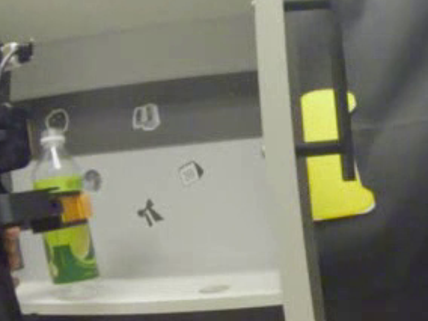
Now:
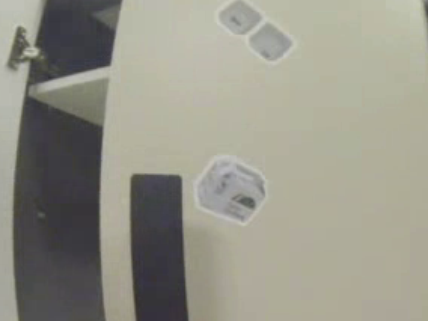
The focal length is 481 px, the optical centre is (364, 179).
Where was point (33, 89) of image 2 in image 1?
out of view
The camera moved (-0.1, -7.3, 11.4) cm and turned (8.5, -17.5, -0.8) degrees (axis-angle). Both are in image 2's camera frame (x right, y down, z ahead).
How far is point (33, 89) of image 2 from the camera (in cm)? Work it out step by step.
Same point in image 1: out of view, so can't triangulate
Depth: about 48.9 cm
